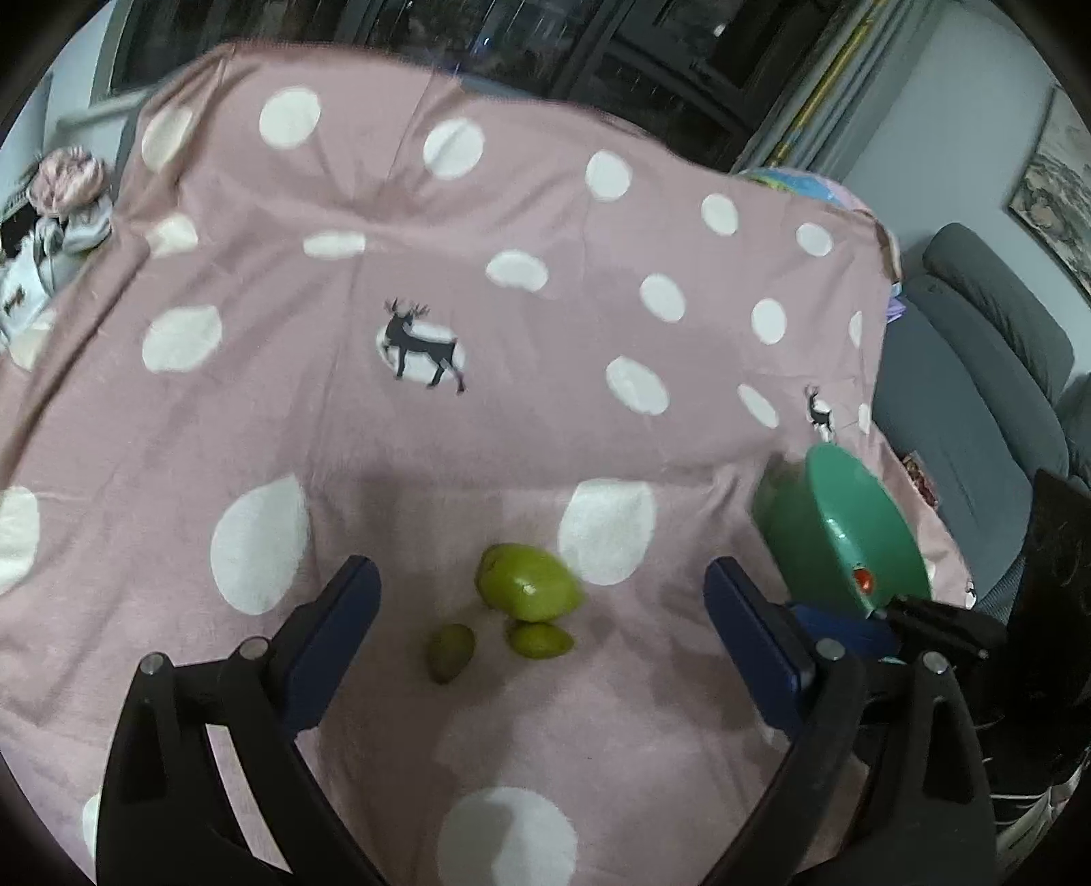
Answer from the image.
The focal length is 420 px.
The actual length of the larger light green fruit seen at (524, 583) is close to 5.3 centimetres.
Taking depth into account, the pink spotted cloth seen at (217, 432) and the brownish-green round fruit seen at (452, 644) are 17.0 centimetres apart.
